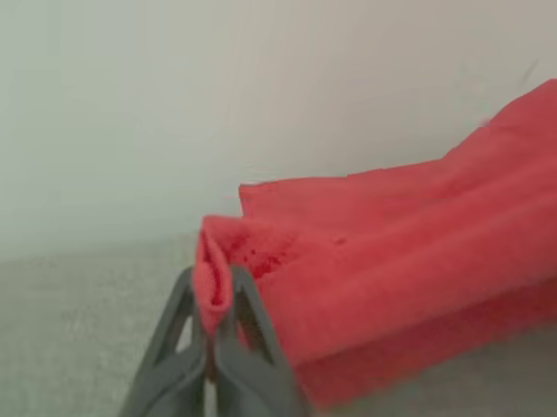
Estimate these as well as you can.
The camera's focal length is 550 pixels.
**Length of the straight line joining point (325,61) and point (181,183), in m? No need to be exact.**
About 0.12 m.

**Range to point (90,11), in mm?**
About 308 mm.

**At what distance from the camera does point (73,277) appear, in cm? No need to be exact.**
About 19 cm.

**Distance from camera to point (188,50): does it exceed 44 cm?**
No.

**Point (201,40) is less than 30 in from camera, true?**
Yes.

